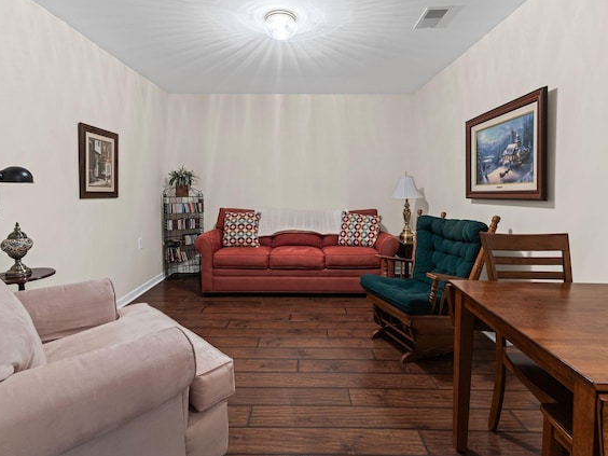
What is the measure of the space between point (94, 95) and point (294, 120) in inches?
95.9

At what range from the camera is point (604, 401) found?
0.78 metres

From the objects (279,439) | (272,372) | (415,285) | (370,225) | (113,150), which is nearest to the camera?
(279,439)

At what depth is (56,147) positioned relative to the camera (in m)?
2.70

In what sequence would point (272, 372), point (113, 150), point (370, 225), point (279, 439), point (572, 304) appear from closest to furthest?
1. point (572, 304)
2. point (279, 439)
3. point (272, 372)
4. point (113, 150)
5. point (370, 225)

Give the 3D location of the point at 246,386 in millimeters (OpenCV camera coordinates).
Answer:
(-343, 939, 2170)

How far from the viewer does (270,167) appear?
4942 mm

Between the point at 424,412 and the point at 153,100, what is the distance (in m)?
4.28

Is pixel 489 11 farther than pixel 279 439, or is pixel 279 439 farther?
pixel 489 11

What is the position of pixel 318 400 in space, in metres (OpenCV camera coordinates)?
(0.08, 0.95, 2.03)

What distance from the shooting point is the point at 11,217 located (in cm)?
232

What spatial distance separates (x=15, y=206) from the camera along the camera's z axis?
2.35 m

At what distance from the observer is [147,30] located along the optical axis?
2882mm

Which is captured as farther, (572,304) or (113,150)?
(113,150)

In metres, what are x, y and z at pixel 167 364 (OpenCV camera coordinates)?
(-0.42, 0.42, 1.13)

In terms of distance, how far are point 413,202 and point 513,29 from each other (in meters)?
2.45

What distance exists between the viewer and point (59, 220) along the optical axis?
2.77 m

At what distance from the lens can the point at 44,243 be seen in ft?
8.57

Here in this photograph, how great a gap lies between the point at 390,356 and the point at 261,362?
0.90 m

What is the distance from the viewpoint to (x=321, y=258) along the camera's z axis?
403 cm

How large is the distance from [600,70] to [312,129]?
11.0 ft

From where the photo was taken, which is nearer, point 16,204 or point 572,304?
point 572,304

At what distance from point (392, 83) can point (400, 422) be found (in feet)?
12.3
